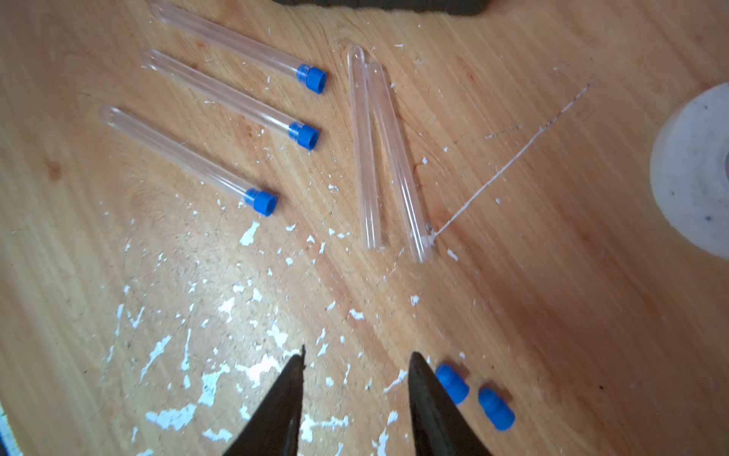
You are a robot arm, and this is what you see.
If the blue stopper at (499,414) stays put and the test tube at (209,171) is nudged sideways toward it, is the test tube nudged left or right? Right
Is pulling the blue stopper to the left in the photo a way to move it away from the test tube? No
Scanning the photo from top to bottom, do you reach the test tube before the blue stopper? Yes
